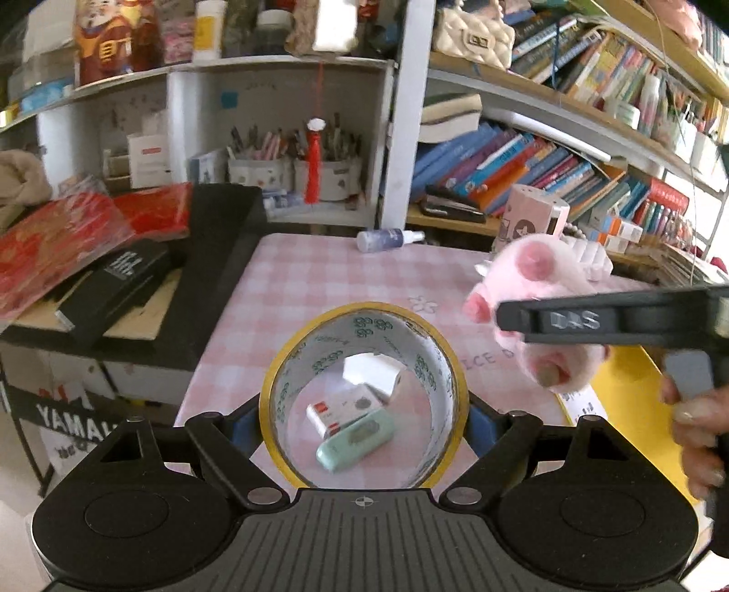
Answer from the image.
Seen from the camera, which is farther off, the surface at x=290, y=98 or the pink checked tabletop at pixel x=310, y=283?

surface at x=290, y=98

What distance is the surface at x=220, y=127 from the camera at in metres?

0.664

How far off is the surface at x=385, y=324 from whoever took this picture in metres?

0.144

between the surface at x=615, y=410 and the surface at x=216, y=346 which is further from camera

surface at x=216, y=346

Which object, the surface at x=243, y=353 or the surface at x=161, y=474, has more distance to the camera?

surface at x=243, y=353

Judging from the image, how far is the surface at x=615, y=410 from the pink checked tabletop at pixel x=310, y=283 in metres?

0.378

